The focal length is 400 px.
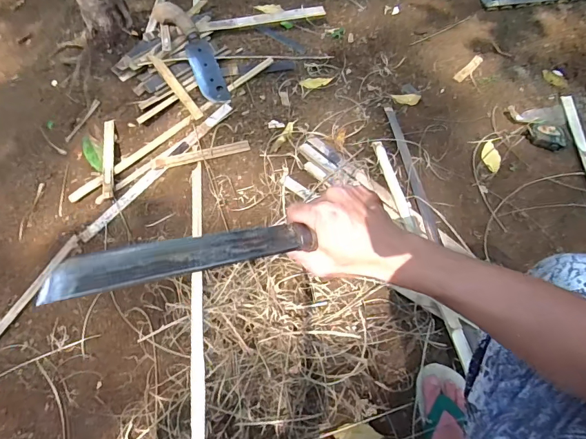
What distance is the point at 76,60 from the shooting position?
1.177 meters

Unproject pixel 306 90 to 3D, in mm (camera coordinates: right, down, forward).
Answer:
(40, -381, 1155)

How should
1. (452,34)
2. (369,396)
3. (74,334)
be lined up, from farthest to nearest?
(452,34) → (74,334) → (369,396)

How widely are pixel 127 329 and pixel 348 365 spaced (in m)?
0.462

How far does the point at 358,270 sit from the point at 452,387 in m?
0.488

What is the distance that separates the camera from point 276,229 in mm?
401

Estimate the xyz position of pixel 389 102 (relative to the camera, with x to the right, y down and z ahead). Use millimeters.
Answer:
(282, -343, 1146)

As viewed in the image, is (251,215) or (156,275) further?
(251,215)

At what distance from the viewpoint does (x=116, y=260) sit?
324 millimetres

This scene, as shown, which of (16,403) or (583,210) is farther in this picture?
(583,210)

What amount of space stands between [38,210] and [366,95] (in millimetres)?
940

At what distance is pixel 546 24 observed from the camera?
1.315 meters

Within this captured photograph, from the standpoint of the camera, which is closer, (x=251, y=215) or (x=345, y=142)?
(x=251, y=215)

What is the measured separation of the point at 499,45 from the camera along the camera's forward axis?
124.6 centimetres

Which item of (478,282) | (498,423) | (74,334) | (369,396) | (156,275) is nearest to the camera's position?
(156,275)

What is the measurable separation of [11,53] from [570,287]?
173.2 cm

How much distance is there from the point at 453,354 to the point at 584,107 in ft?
2.616

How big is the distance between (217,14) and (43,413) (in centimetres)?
118.1

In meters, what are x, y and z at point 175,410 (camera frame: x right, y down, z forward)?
(-0.217, 0.348, 0.778)

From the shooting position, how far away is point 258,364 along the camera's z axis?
794 millimetres

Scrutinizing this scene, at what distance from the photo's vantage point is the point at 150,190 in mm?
993

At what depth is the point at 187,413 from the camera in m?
0.765

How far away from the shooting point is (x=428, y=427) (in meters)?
0.718
